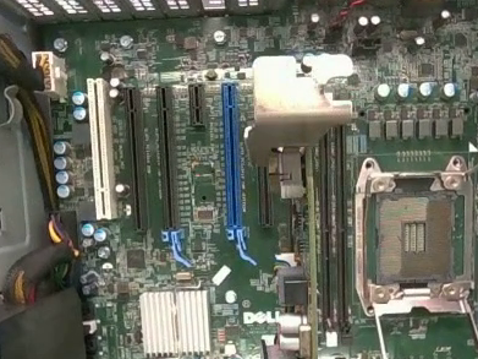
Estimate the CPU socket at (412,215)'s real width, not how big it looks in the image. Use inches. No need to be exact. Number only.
3
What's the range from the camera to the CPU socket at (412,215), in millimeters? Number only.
309
